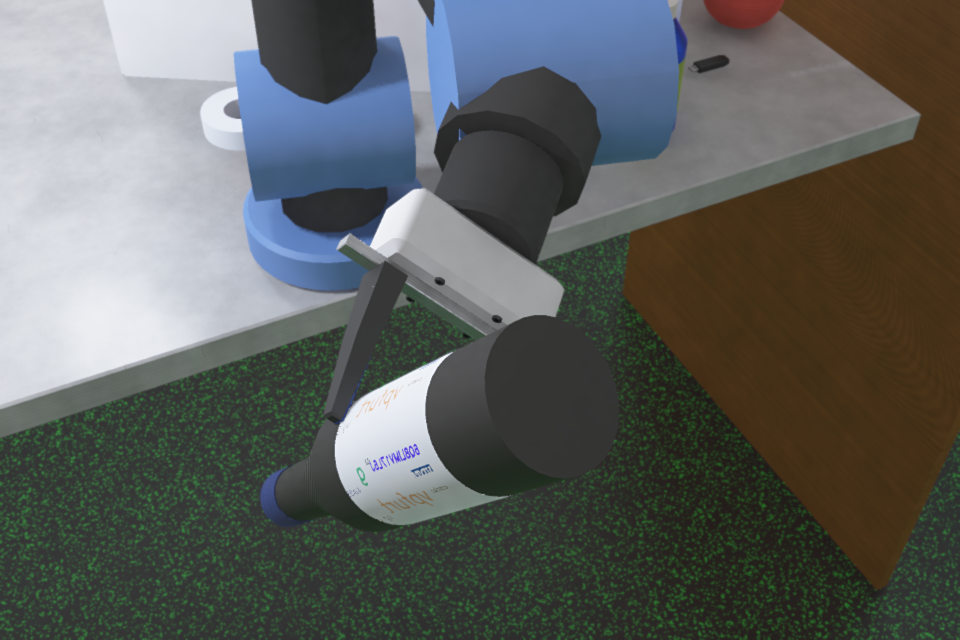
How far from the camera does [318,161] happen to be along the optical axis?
764mm

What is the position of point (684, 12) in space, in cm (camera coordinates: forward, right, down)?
(113.2, 20.7, -31.1)

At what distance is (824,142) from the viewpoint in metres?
0.971

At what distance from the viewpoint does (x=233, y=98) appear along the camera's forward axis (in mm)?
981

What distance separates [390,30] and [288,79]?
0.263 m

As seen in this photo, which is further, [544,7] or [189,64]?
[189,64]

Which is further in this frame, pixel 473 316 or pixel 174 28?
pixel 174 28

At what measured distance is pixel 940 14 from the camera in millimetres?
1263

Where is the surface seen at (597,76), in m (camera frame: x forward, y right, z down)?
(0.564, 0.059, -0.123)

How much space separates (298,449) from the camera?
1.922 m

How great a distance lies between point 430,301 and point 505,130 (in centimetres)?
9.8

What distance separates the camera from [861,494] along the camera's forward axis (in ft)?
5.532

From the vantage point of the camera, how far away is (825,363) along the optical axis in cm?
166.6

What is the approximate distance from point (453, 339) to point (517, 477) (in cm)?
172.1

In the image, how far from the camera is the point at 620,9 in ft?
1.865

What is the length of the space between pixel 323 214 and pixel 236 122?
0.193 meters

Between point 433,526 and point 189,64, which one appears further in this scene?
point 433,526

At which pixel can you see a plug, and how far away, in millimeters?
(709, 64), 1048 millimeters
